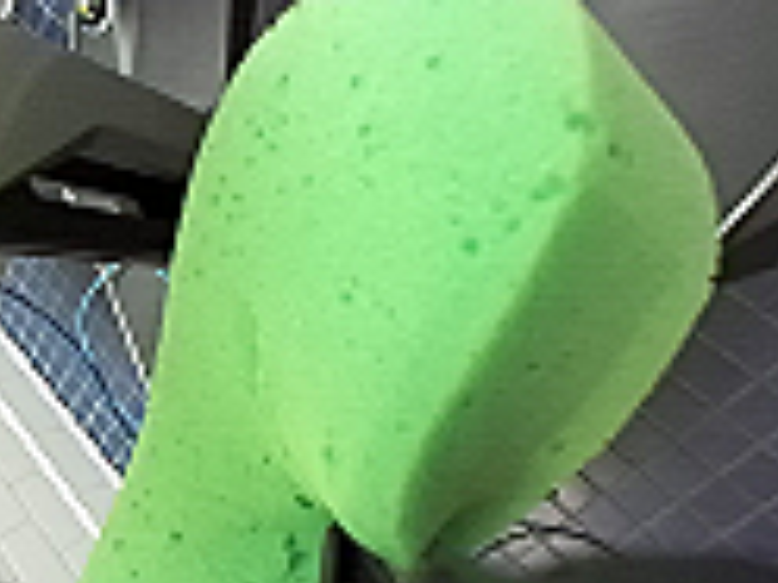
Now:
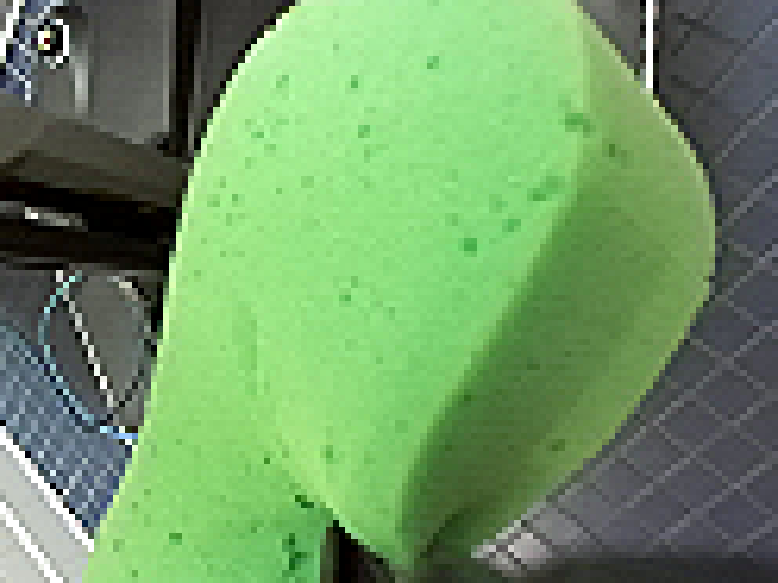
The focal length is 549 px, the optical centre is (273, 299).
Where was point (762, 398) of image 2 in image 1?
out of view
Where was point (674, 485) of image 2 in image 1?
[776, 511]
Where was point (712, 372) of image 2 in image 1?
out of view
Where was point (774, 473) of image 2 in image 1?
out of view
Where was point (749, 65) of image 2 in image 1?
out of view
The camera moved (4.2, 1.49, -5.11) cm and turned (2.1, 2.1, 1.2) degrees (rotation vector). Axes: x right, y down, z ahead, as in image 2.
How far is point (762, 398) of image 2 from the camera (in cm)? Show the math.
Match in image 1: out of view, so can't triangulate
Estimated depth ≈ 55.9 cm
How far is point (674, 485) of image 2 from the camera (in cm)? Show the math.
Match in image 1: (776, 511)
Lens distortion: small
With the camera's turn undone = (776, 511) rotated by (-2.1, -2.1, -1.2) degrees = (751, 517)
Shift in x = 751 - 674 = 77 px
Pixels from centre = 751 - 273 = 478 px
Depth = (focal length × move right - pixels from centre × move ahead) / shift = (549 × 4.2 - 478 × (-5.11)) / 77 = (2305.8 - (-2442.58)) / 77 = 4748.38 / 77 = 61.7 cm
